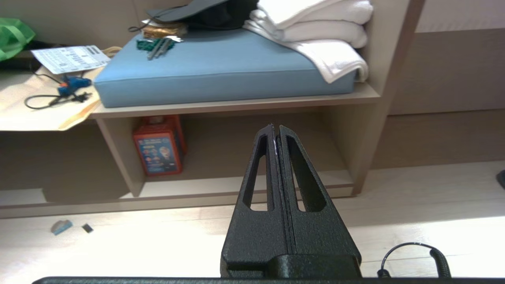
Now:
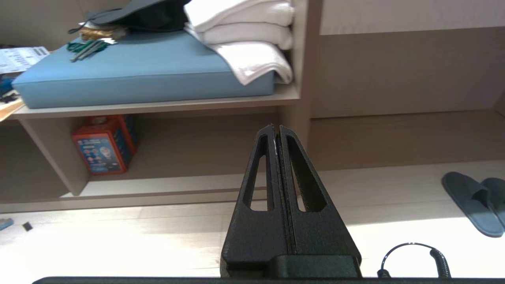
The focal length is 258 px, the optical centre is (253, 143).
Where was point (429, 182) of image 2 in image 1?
[484, 180]
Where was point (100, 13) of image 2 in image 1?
[163, 11]
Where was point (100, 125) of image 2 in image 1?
[159, 124]
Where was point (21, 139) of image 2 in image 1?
[64, 139]
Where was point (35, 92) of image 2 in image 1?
[115, 91]
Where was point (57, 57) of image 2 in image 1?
[130, 55]
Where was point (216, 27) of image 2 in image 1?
[296, 25]
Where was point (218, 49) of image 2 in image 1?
[298, 46]
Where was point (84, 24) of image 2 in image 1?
[148, 22]
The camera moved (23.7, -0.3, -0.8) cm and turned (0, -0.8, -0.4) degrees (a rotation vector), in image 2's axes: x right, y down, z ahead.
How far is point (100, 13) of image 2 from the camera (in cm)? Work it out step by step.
Match in image 1: (163, 11)
Lens distortion: small
With the camera's turn undone = (163, 11) rotated by (0, 0.8, 0.4) degrees = (168, 11)
Parallax in x = 168 - 100 = 68 px
Pixels from centre = 168 - 253 = -85 px
Depth = (focal length * move right - pixels from centre * move ahead) / parallax = (258 * 23.7 - (-85) * (-0.8)) / 68 = (6114.6 - 68) / 68 = 6046.6 / 68 = 88.9 cm
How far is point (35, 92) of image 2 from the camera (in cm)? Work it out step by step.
Match in image 1: (115, 91)
Lens distortion: small
With the camera's turn undone = (115, 91) rotated by (0, 0.8, 0.4) degrees = (120, 90)
Parallax in x = 120 - 35 = 85 px
Pixels from centre = 120 - 253 = -133 px
Depth = (focal length * move right - pixels from centre * move ahead) / parallax = (258 * 23.7 - (-133) * (-0.8)) / 85 = (6114.6 - 106.4) / 85 = 6008.2 / 85 = 70.7 cm
